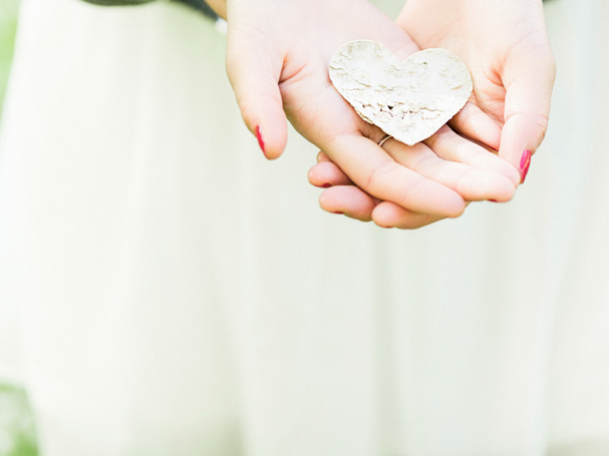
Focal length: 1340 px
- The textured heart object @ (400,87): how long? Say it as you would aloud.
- Six centimetres
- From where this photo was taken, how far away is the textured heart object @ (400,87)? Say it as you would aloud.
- Sixty-one centimetres
